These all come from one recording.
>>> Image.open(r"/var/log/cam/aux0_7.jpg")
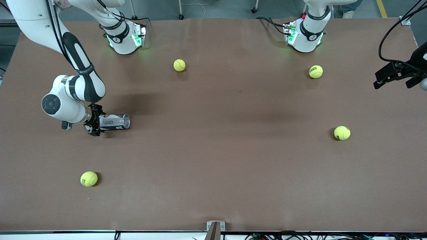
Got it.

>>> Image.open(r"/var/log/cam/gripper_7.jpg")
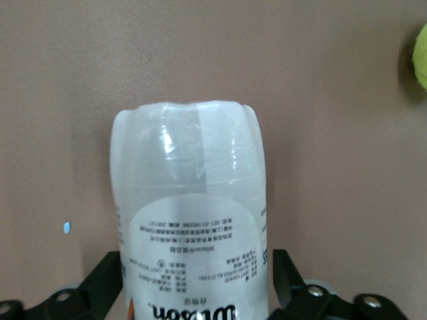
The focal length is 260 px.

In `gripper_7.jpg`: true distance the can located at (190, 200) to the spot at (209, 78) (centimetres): 9.2
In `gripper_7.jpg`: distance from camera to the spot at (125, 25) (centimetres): 15.3
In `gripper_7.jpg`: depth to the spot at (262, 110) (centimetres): 17.1
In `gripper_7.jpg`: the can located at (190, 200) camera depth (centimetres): 10.1
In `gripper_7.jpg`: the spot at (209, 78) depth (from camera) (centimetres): 16.3
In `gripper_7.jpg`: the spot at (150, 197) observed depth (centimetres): 10.3
